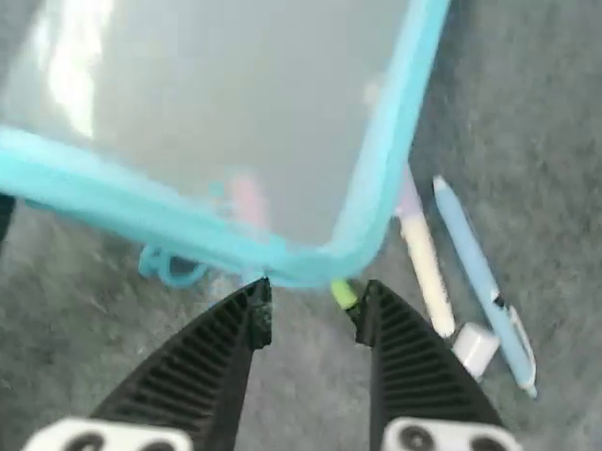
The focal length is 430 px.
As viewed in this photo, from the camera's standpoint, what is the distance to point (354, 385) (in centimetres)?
24.9

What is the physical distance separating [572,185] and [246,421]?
0.734 ft

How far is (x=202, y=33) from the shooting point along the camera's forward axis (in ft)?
0.668

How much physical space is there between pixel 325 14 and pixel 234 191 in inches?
3.68

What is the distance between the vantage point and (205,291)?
23.4 cm

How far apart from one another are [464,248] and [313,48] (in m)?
0.127

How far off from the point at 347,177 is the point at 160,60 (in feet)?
0.346

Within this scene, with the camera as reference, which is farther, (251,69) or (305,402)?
(305,402)

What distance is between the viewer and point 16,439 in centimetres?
25.8

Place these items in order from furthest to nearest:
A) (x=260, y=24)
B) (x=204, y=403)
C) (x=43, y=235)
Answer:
(x=43, y=235)
(x=260, y=24)
(x=204, y=403)

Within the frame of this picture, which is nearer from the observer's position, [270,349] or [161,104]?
[161,104]

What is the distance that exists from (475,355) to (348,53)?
16.9 cm

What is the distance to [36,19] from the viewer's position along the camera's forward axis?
0.203 m

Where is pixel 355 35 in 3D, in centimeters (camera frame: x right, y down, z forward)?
(2.6, -9.0, 20.5)

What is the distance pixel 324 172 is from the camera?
217 mm

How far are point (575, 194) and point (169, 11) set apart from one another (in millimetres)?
222

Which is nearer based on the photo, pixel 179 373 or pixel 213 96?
pixel 179 373

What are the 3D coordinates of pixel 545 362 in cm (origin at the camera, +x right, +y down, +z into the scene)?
(14.1, 7.9, 24.7)

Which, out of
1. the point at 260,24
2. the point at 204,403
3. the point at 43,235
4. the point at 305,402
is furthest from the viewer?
the point at 305,402

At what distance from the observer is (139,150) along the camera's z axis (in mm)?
215

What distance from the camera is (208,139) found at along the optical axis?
0.210 meters

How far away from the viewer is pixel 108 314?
0.237 metres

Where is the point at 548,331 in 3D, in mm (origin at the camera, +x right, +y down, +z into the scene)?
(140, 60, 243)
